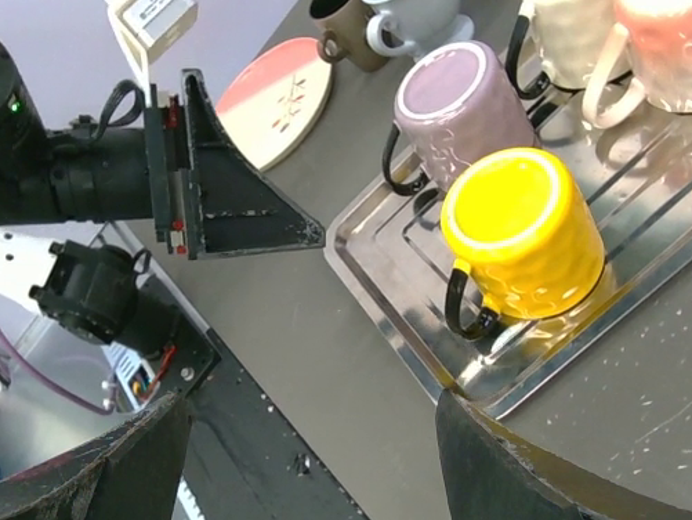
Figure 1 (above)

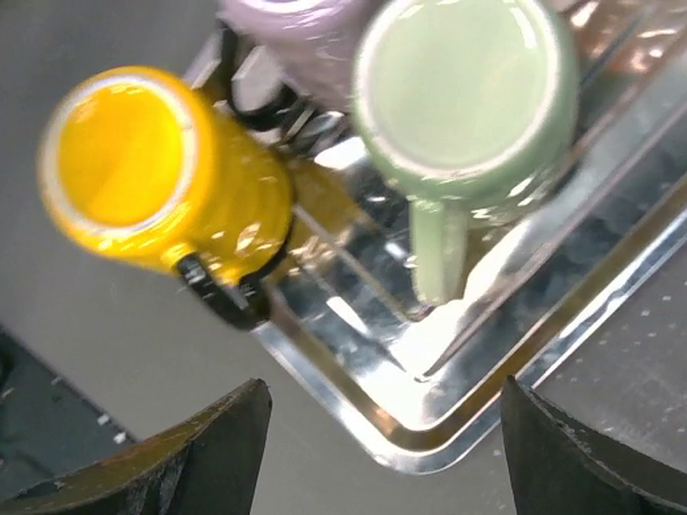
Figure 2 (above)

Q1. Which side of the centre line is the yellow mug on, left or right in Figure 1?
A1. right

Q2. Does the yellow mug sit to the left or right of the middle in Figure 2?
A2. left

